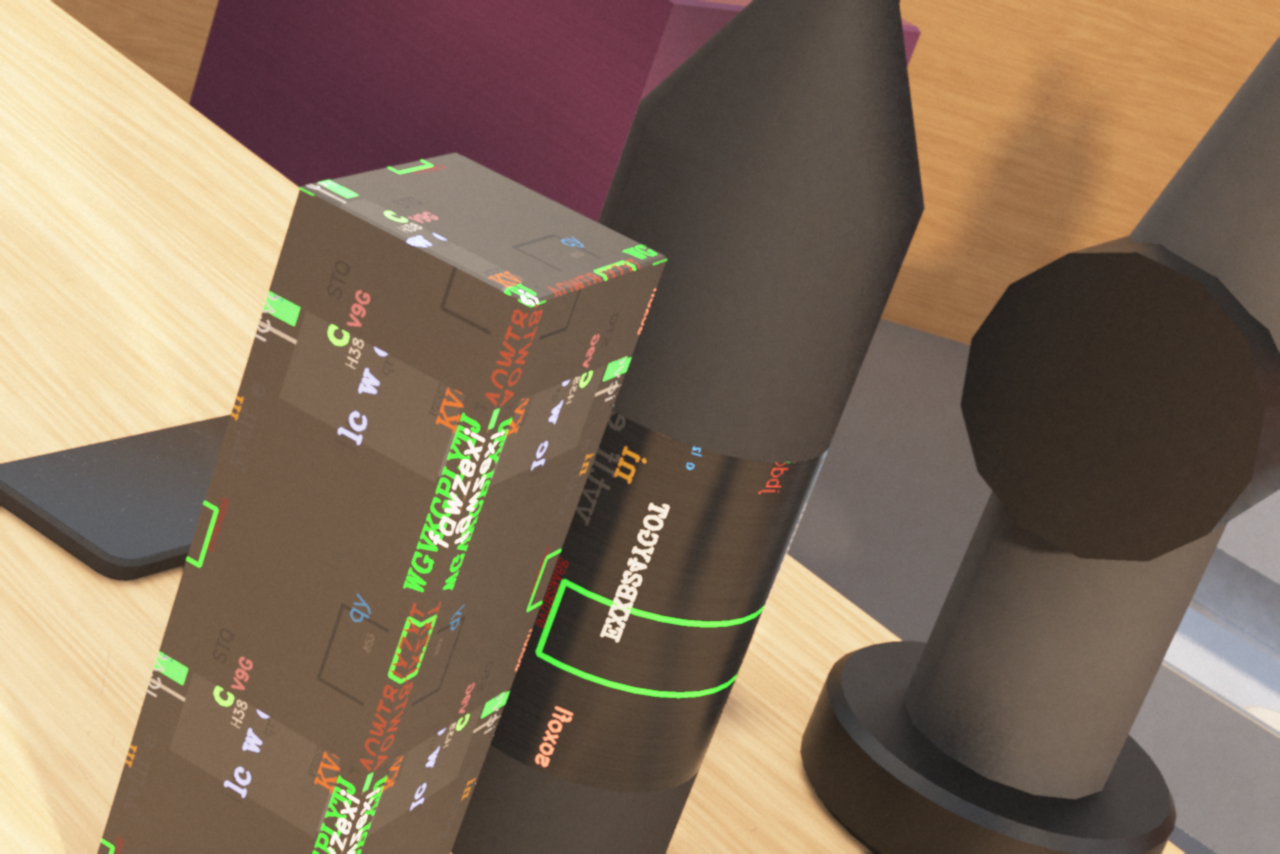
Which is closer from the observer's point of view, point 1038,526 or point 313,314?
point 313,314

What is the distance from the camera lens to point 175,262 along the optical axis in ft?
3.81

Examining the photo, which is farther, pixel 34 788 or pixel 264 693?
pixel 34 788

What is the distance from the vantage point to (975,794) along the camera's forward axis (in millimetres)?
870

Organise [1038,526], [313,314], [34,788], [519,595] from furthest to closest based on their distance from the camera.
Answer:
[1038,526]
[34,788]
[519,595]
[313,314]

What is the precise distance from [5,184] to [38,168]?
35mm

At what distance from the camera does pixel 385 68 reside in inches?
95.65

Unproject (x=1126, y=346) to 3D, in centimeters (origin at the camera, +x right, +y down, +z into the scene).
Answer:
(15.3, -2.5, 81.6)

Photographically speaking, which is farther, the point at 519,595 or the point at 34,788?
the point at 34,788

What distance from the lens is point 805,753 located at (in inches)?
36.11

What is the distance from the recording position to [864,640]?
1.04 meters

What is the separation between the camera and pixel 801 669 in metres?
1.00

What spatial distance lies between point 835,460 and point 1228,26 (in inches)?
45.84

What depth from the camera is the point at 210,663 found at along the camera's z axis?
67.8 cm

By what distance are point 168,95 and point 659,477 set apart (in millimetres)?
709

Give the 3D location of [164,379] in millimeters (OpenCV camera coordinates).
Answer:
(-191, -19, 1042)

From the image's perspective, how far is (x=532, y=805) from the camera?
0.78 meters

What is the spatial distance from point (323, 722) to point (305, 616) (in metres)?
0.03

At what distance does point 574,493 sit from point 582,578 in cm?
5.8

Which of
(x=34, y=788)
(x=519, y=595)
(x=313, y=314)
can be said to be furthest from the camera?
(x=34, y=788)

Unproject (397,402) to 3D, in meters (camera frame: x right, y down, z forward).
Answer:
(-0.060, -0.006, 0.636)

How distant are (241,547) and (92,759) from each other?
0.14 metres

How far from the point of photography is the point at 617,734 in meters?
0.77
